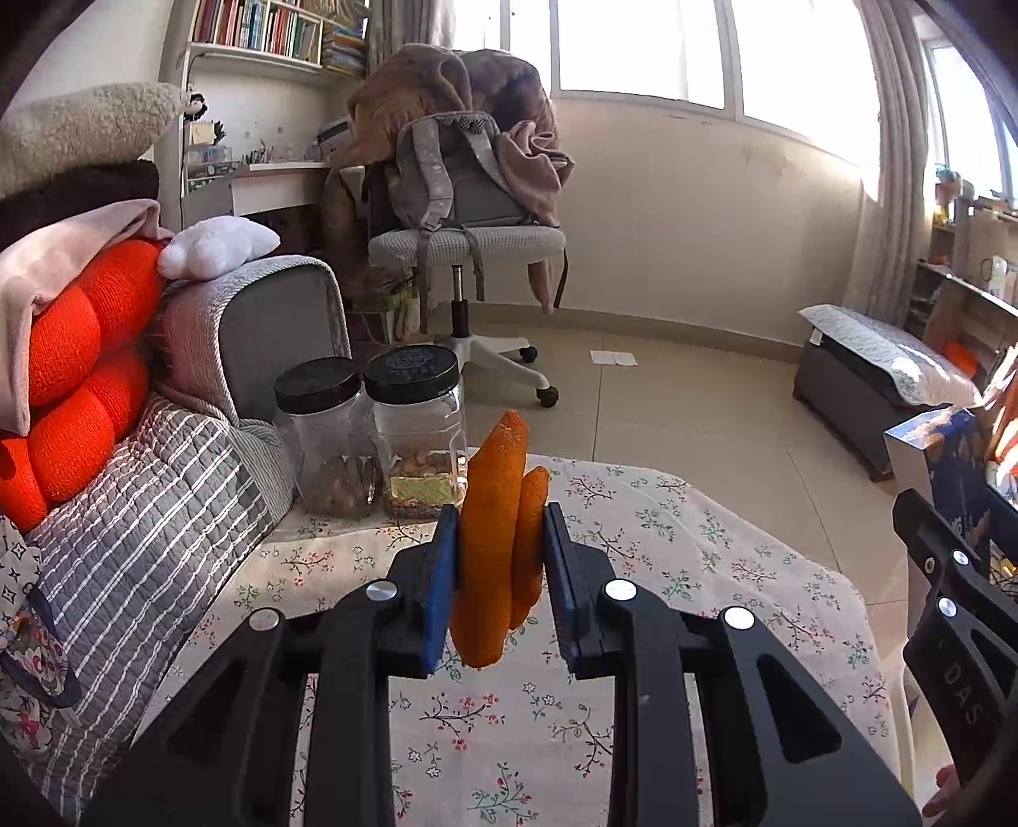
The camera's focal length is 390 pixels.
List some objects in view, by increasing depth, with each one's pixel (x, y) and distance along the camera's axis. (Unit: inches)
1. clear jar with black lid: [415, 392], 13.1 in
2. clear jar with black lid: [320, 420], 13.5 in
3. pink blanket: [530, 162], 32.7 in
4. gray backpack: [448, 175], 33.4 in

